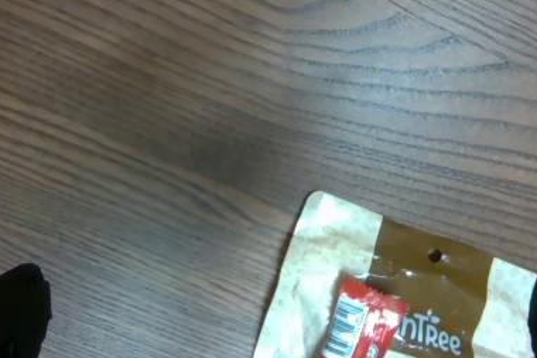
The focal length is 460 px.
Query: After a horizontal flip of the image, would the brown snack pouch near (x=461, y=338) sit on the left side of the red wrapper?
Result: yes
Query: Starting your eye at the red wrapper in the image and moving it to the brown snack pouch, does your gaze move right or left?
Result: right
